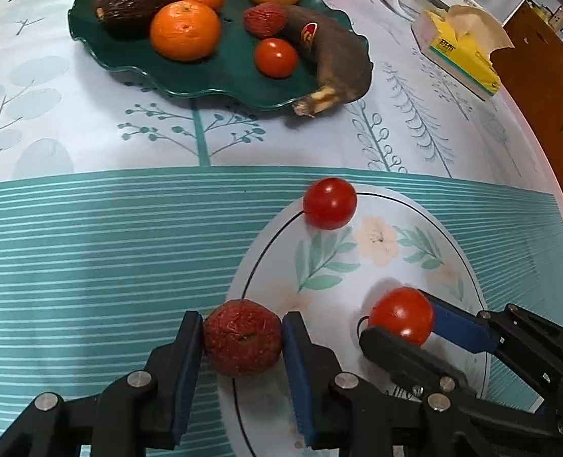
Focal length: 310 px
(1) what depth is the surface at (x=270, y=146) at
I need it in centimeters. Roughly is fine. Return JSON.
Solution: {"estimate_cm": 18}
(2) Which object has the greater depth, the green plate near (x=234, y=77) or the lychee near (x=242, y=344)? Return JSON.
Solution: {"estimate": "green plate"}
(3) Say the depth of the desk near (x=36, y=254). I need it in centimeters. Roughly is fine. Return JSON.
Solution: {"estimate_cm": 11}
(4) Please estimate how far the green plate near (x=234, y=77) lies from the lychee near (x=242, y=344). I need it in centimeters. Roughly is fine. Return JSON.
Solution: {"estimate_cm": 16}
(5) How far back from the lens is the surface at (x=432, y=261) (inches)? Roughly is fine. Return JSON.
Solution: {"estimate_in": 8}
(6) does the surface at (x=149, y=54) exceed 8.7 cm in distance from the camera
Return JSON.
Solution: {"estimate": true}
